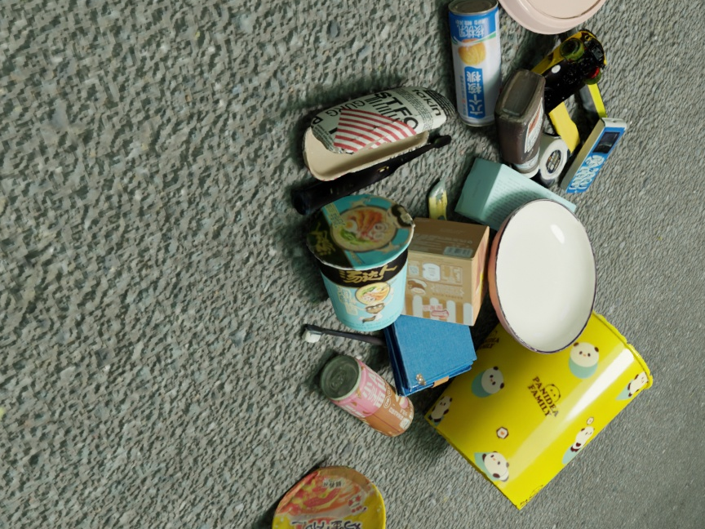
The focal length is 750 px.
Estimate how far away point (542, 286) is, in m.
0.918
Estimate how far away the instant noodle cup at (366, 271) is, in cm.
79.7
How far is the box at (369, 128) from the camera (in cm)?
76.0
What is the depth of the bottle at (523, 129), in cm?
89.4
